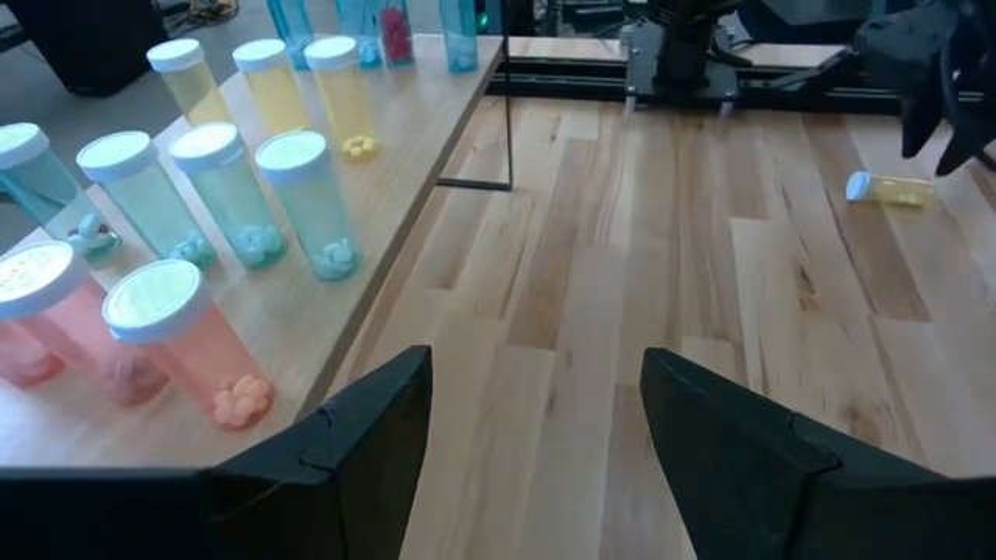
Would a hand coming straight in from the left edge of the frame pass the white cap @ <42, 271>'s horizontal position before reaching the yellow bottle @ <260, 55>'s?
Yes.
Cropping away the half of the image with the yellow bottle @ <260, 55>, which half would be kept, left or right?
Right.
If someone looks at a mirrored copy of this photo, which side, right or left, should they search for the white cap @ <42, 271>?
Right.
Suppose the yellow bottle @ <260, 55> and the white cap @ <42, 271> traded spots. Would the yellow bottle @ <260, 55> then be nearer the camera than the white cap @ <42, 271>?
Yes.
